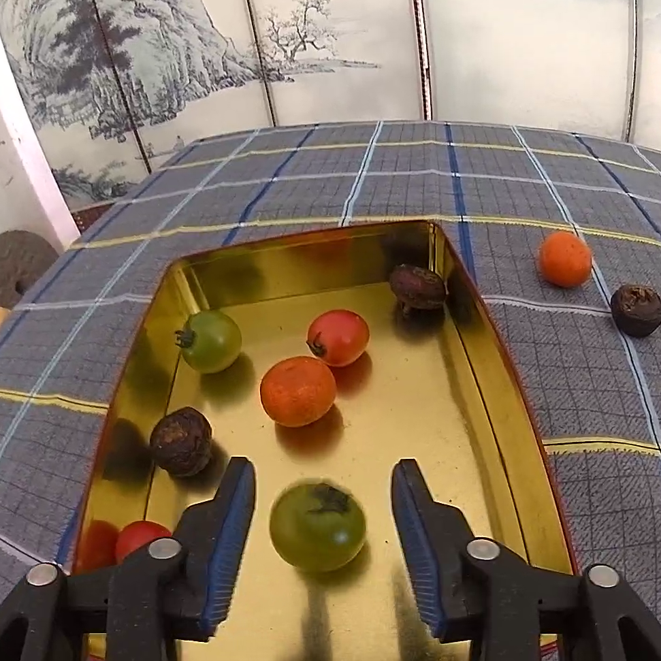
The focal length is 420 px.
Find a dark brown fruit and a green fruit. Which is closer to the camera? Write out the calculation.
Dark brown fruit: pixel (180, 441), depth ~ 19.1 cm
Green fruit: pixel (316, 524), depth ~ 14.1 cm
Depths: 14.1 < 19.1
Closer: green fruit
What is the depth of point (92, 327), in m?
0.310
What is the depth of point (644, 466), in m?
0.158
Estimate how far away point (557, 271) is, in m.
0.245
